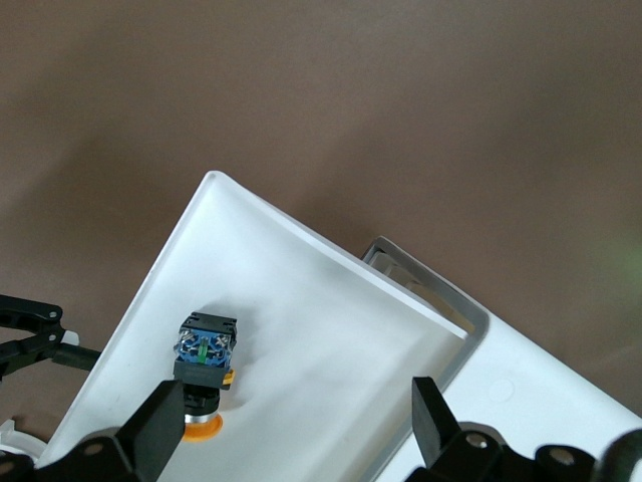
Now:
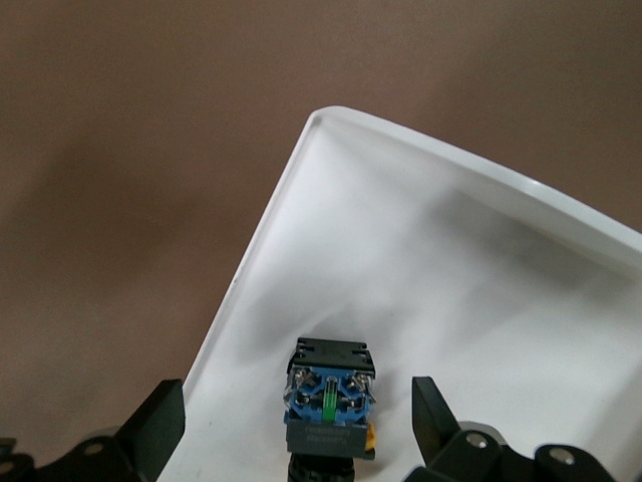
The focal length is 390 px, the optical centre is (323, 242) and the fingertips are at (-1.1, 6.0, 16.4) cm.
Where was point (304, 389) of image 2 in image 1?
[187, 343]
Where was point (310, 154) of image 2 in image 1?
[208, 196]
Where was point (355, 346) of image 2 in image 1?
[227, 320]
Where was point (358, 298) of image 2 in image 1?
[234, 291]
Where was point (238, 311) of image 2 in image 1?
[153, 291]
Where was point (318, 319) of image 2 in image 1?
[207, 301]
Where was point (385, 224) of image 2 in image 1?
[255, 247]
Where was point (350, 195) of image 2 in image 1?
[233, 225]
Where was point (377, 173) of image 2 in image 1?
[253, 216]
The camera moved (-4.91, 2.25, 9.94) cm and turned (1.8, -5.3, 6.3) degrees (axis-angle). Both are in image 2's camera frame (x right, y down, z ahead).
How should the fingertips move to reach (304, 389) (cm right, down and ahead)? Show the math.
Same point in image 1: (187, 343)
Lens distortion: small
With the camera's turn undone = (187, 343) rotated by (-1.8, 5.3, -6.3) degrees = (237, 366)
Parallax in x = 237 - 304 = -67 px
Pixels from centre = 237 - 323 = -86 px
Depth = (focal length · move right - pixels from centre · move ahead) / parallax = (390 · (-4.91) - (-86) · 9.94) / (-67) = (-1914.9 - (-854.84)) / (-67) = -1060.06 / (-67) = 15.8 cm
Right of the camera = (x - centre x) · depth / focal length = (304 - 323) · 15.8 / 390 = -0.8 cm
Down from the camera = (y - centre y) · depth / focal length = (389 - 242) · 15.8 / 390 = 6.0 cm
From the fingertips = (right, down, depth) - fingertips = (-0.8, 6.0, 15.8) - (-1.1, 6.0, 16.4) = (0.3, 0.0, -0.6) cm
Would closing now pinch that exact spot? yes
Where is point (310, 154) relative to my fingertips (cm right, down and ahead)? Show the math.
Same point in image 1: (208, 196)
Lens distortion: small
With the camera's turn undone = (208, 196) rotated by (-1.8, 5.3, -6.3) degrees = (243, 220)
Parallax in x = 243 - 310 = -67 px
Pixels from centre = 243 - 323 = -80 px
Depth = (focal length · move right - pixels from centre · move ahead) / parallax = (390 · (-4.91) - (-80) · 9.94) / (-67) = (-1914.9 - (-795.2)) / (-67) = -1119.7 / (-67) = 16.7 cm
Right of the camera = (x - centre x) · depth / focal length = (310 - 323) · 16.7 / 390 = -0.6 cm
Down from the camera = (y - centre y) · depth / focal length = (154 - 242) · 16.7 / 390 = -3.8 cm
From the fingertips = (right, down, depth) - fingertips = (-0.6, -3.8, 16.7) - (-1.1, 6.0, 16.4) = (0.5, -9.8, 0.3) cm
Would closing now pinch that exact spot? no
